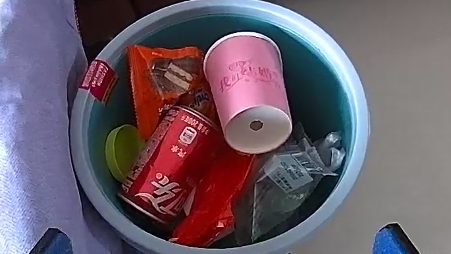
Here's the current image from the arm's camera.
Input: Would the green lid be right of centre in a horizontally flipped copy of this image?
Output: Yes
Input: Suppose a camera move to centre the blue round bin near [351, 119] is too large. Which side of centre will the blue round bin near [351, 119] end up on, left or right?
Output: Left
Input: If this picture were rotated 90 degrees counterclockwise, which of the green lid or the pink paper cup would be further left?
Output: The pink paper cup
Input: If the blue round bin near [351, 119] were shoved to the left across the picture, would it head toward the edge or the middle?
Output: The middle
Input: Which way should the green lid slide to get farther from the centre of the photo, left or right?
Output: Left
